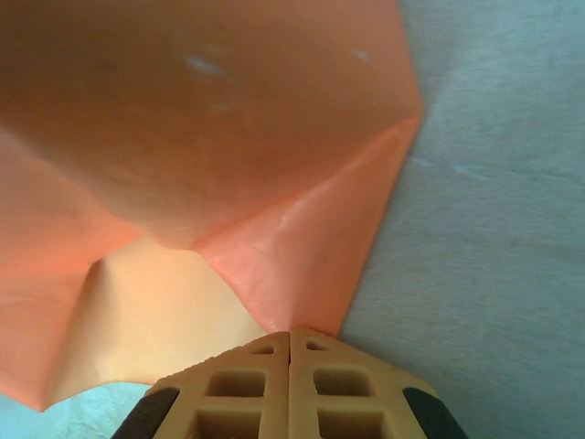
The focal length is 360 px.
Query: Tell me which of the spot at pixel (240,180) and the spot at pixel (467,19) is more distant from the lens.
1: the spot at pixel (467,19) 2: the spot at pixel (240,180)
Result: 2
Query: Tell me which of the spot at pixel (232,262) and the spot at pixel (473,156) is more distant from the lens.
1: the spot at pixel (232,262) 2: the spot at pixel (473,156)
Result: 1
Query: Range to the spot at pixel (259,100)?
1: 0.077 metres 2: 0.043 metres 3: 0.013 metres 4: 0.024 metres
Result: 1
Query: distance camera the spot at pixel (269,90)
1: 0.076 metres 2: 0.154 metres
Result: 1
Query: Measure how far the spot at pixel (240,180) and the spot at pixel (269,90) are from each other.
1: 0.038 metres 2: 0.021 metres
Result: 2
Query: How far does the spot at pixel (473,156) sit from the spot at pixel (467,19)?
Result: 0.023 metres
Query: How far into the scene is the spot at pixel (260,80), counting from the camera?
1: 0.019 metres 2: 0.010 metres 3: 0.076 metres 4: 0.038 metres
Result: 3
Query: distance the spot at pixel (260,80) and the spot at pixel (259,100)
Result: 0.004 metres
